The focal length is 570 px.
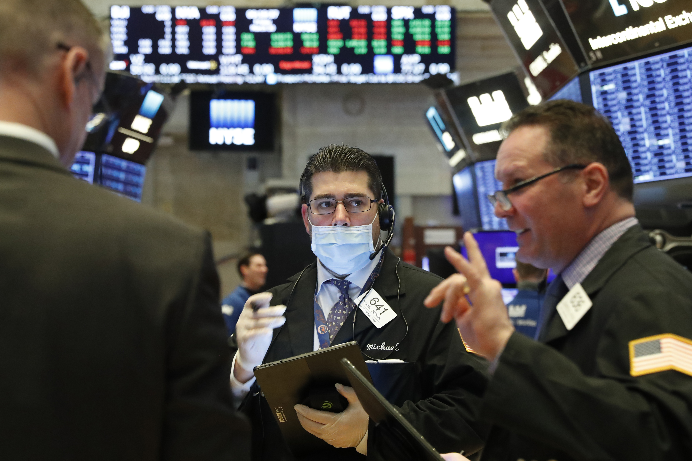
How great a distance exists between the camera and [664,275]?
126 cm

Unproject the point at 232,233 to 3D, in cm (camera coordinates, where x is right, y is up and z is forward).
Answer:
(-223, -5, 1126)

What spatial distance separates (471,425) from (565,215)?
29.6 inches

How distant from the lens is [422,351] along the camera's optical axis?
6.34 ft

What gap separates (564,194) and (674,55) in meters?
2.02

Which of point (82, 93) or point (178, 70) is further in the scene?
point (178, 70)

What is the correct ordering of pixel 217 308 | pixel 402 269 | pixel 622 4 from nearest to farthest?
pixel 217 308 < pixel 402 269 < pixel 622 4

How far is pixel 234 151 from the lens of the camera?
33.3 feet

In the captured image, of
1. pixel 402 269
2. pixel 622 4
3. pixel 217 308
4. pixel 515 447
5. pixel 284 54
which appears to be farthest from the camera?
pixel 284 54

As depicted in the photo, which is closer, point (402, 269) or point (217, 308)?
point (217, 308)

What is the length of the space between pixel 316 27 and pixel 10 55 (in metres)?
8.33

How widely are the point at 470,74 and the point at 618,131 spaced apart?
7133 mm

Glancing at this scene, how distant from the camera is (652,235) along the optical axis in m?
2.50

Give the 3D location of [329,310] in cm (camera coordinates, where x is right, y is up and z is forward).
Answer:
(-6, -30, 215)

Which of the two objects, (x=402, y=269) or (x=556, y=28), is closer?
(x=402, y=269)

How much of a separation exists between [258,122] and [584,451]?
953cm

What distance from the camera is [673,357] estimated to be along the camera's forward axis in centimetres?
112

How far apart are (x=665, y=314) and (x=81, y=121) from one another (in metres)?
1.24

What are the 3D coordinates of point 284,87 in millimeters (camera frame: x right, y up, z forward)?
(-1121, 2598, 10398)

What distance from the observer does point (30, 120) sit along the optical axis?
3.39 ft

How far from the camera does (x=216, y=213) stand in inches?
444

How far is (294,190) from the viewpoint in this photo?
8070 millimetres

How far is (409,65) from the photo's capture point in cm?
880
